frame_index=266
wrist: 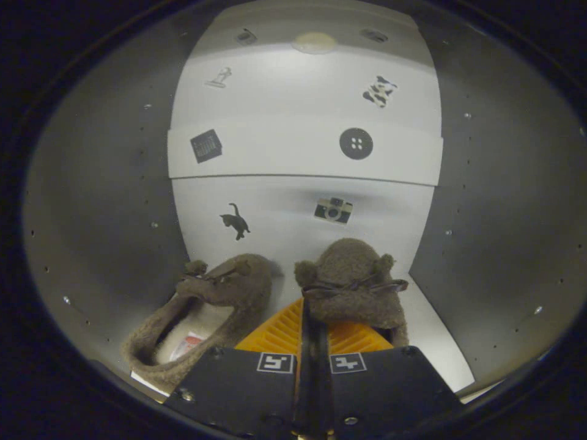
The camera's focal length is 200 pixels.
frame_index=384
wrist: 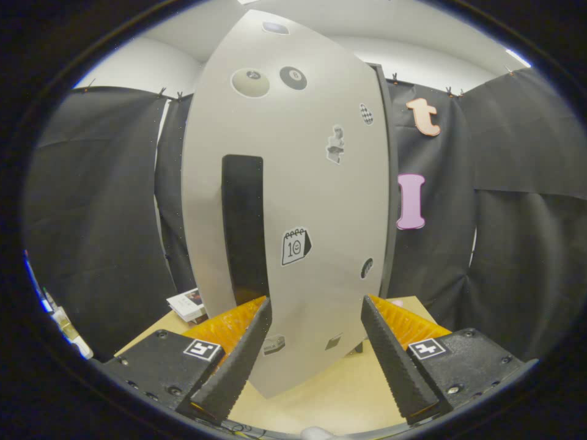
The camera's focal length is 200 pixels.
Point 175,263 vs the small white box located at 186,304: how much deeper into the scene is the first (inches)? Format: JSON {"estimate_in": 15.0}
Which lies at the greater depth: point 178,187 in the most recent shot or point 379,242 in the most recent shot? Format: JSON {"estimate": "point 178,187 in the most recent shot"}
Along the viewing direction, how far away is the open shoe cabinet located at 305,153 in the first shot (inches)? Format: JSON {"estimate_in": 8.2}
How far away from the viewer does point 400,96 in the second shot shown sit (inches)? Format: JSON {"estimate_in": 31.2}
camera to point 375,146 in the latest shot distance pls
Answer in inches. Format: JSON {"estimate_in": 12.6}
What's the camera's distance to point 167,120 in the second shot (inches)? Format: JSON {"estimate_in": 36.4}
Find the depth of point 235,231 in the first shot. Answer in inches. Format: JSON {"estimate_in": 10.0}
